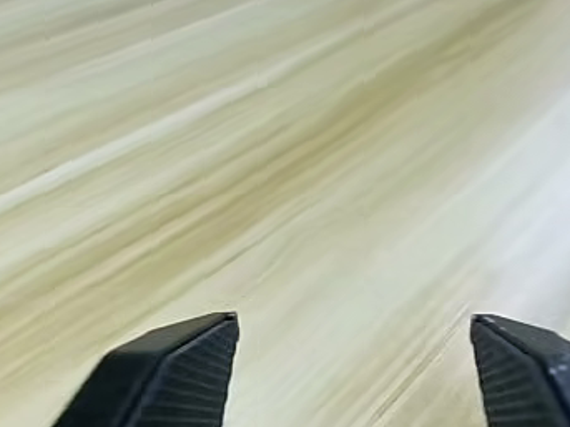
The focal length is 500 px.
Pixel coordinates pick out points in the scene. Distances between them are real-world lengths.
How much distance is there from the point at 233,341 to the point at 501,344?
0.05m

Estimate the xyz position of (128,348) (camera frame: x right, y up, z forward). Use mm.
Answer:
(-24, -21, 79)

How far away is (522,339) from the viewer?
74 millimetres

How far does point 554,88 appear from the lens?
0.37 metres

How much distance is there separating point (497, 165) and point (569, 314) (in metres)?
0.12

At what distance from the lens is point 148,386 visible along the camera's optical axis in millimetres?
68

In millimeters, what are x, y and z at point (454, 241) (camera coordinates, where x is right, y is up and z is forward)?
(87, -14, 252)

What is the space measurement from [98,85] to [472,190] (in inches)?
12.07

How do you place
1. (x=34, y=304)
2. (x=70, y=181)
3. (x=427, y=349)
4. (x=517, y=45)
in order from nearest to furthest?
1. (x=427, y=349)
2. (x=34, y=304)
3. (x=70, y=181)
4. (x=517, y=45)

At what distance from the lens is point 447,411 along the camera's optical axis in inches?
6.95

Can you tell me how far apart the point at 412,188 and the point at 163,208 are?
144 millimetres

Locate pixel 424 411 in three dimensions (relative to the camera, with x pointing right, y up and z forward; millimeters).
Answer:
(53, -75, 178)

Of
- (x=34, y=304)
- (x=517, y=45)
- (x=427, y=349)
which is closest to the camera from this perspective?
(x=427, y=349)

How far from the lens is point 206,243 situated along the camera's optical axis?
10.91 inches

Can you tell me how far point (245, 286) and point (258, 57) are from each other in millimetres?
269

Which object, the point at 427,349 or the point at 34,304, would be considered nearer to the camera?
the point at 427,349

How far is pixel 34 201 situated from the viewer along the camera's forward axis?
32.5 centimetres

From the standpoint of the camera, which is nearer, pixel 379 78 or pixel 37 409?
pixel 37 409

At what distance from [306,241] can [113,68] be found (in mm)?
278

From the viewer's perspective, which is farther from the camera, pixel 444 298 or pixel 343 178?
pixel 343 178

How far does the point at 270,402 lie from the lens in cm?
19.1

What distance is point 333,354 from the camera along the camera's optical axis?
0.21 m

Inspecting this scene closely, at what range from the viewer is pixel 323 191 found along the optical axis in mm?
302
